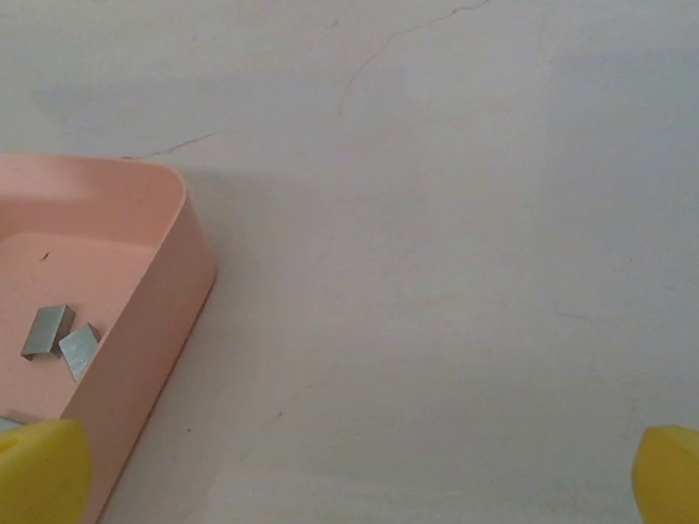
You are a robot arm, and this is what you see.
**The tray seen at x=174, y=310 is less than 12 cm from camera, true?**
no

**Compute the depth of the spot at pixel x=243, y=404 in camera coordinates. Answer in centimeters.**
around 17.7 cm

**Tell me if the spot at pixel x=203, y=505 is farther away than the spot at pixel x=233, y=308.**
no

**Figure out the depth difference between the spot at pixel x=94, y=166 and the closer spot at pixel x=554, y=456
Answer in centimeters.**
around 5.2 cm

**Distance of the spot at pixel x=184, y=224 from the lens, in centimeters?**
around 17.7 cm

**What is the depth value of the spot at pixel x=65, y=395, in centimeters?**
around 19.2 cm

